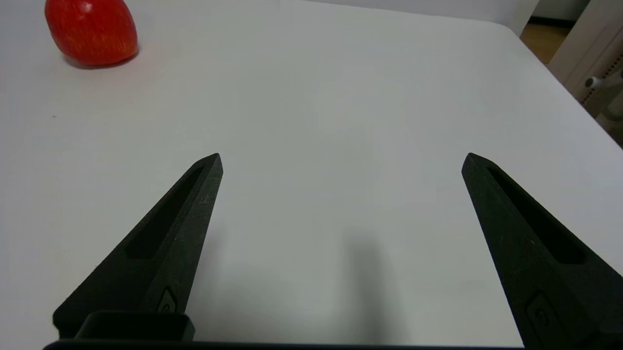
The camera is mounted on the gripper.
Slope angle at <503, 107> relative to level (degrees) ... 0 deg
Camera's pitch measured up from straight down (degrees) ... 44 deg
